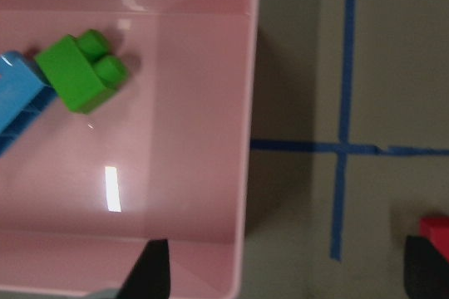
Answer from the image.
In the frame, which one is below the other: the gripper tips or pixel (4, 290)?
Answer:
Pixel (4, 290)
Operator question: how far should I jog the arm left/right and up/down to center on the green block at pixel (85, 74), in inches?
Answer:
Left by 6.5 inches and up by 2.6 inches
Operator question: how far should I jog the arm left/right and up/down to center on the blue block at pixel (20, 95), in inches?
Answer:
Left by 8.9 inches and up by 1.9 inches
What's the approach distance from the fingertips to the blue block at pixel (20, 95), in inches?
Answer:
~7.6 inches
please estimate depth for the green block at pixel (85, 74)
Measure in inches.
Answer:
~13.6 inches
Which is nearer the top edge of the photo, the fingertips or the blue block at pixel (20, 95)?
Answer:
The blue block at pixel (20, 95)
